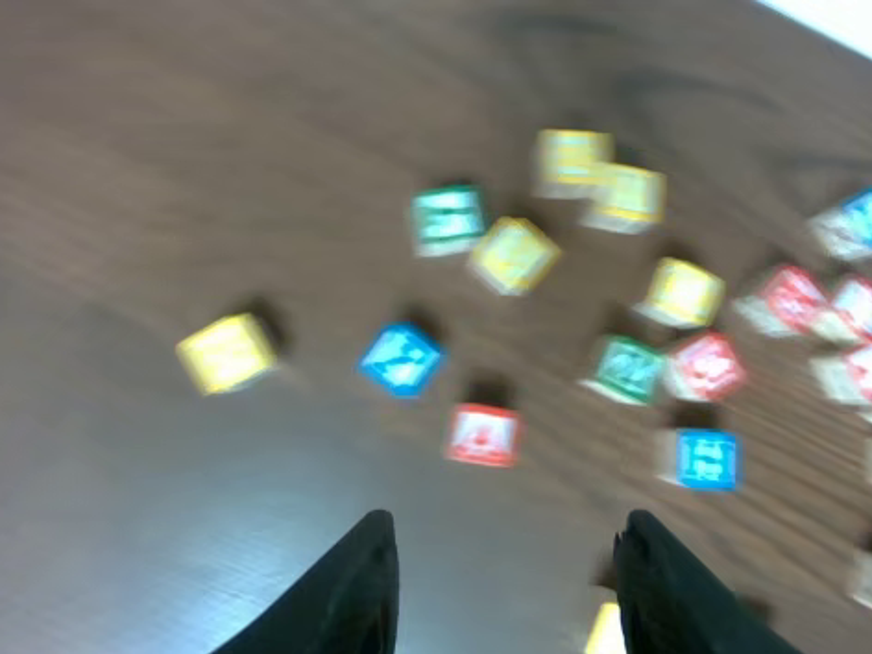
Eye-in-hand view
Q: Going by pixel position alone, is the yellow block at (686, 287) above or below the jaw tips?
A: Above.
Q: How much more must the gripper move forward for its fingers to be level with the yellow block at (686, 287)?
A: 24.8 cm.
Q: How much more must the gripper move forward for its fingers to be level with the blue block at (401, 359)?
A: 20.6 cm.
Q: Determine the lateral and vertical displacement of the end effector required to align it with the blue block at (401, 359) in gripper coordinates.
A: 5.3 cm left, then 7.9 cm down.
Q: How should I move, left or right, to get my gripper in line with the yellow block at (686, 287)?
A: Right.
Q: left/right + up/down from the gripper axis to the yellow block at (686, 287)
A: 10.4 cm right, then 5.5 cm down.
